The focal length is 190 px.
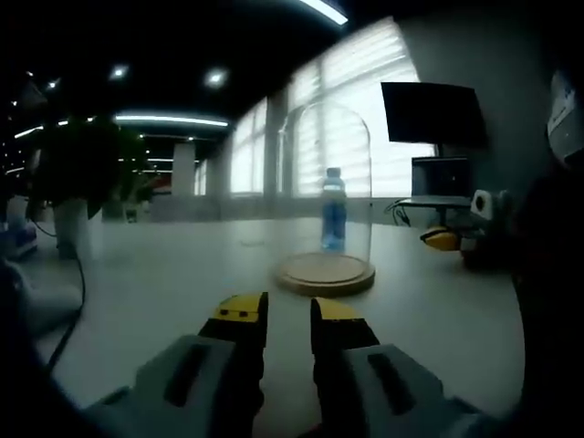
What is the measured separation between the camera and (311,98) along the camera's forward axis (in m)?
2.070

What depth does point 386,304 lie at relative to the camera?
208mm

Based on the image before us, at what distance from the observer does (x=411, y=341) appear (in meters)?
0.127

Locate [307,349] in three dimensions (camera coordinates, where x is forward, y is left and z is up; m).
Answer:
(0.138, -0.008, -0.119)

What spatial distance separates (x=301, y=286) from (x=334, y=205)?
0.426ft

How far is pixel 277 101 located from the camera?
2.688 metres

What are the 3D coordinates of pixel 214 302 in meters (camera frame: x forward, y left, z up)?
(0.218, 0.108, -0.117)

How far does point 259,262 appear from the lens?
41.2 centimetres

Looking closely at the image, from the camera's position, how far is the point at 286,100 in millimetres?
2491

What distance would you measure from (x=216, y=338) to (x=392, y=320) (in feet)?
0.608

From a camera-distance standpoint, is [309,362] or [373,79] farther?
[373,79]

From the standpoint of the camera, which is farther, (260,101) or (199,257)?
(260,101)

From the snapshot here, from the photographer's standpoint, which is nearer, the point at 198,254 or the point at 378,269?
the point at 378,269

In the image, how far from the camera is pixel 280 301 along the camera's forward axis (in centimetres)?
23.4

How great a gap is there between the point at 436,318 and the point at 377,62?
198.0 centimetres

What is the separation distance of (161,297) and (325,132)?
1.142 ft

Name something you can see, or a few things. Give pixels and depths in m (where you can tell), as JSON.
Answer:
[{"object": "potted plant", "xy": [82, 169]}, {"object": "clear glass dome cover", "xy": [328, 174]}, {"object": "bottle", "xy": [334, 215]}, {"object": "white table", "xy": [163, 274], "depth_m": 0.287}, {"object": "dark monitor", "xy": [428, 112], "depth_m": 0.773}]

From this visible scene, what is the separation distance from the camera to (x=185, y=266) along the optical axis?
34.6cm
